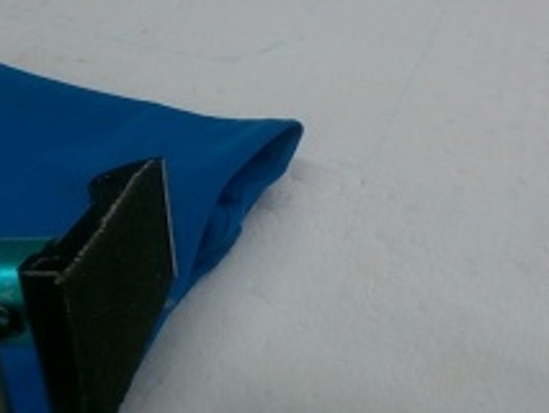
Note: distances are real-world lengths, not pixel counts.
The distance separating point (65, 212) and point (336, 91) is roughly thirteen centimetres.
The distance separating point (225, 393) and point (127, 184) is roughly nine centimetres.
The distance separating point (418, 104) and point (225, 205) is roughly eleven centimetres.
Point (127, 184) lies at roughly nine centimetres from the camera.
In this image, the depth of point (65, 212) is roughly twenty-one centimetres.
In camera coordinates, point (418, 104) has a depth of twenty-five centimetres.
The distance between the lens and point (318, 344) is seventeen centimetres.
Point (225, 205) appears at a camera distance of twenty centimetres.
